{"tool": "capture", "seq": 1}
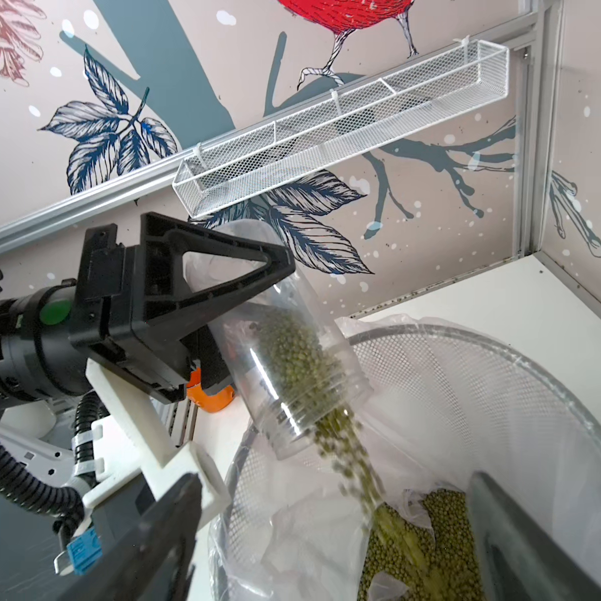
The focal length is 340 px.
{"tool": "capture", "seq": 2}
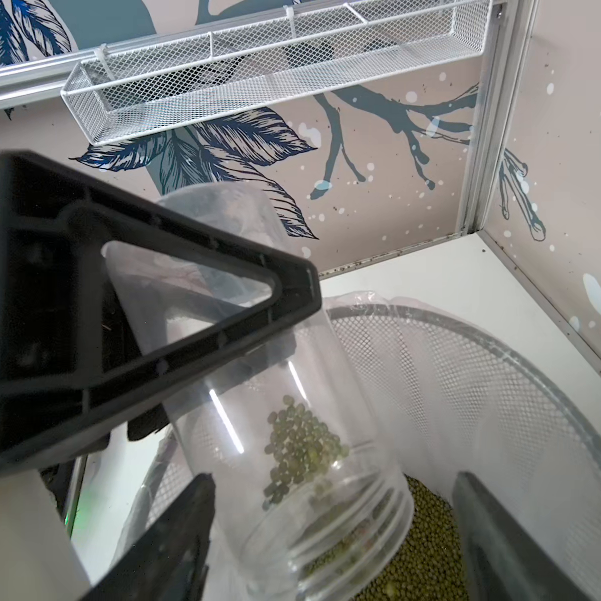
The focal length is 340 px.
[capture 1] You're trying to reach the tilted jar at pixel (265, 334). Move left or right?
Left.
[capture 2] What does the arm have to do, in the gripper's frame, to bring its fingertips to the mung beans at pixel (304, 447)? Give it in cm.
0.9 cm to the left, then 0.6 cm up, then 0.8 cm forward.
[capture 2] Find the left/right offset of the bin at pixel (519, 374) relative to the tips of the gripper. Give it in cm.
10.6 cm to the right.
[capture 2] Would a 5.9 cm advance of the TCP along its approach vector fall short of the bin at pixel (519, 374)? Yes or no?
Yes.
